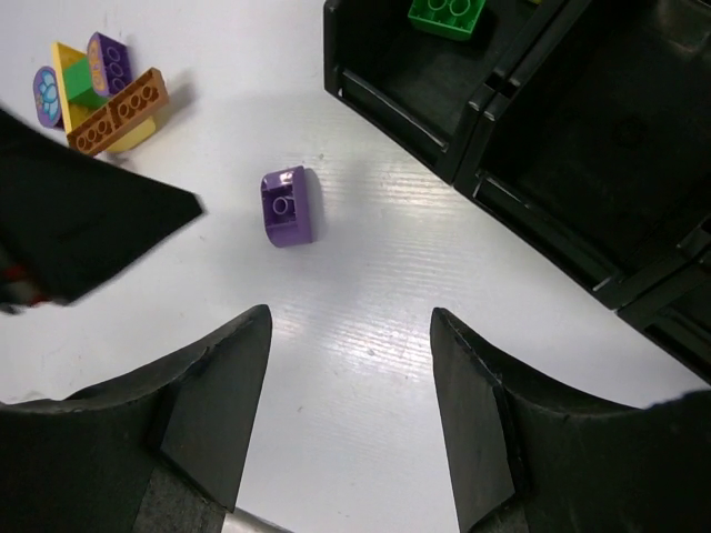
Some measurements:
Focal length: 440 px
Q1. In the camera view, which way is the purple lego at 284,197 from the green lego at 450,19: left or right? Return JSON.
A1. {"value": "left"}

Q2. In the camera image, is the green lego at 450,19 up or down from the purple lego at 284,197? Return JSON.
A2. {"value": "up"}

Q3. Compared with 0.08 meters, is the purple lego at 284,197 narrower? Return JSON.
A3. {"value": true}

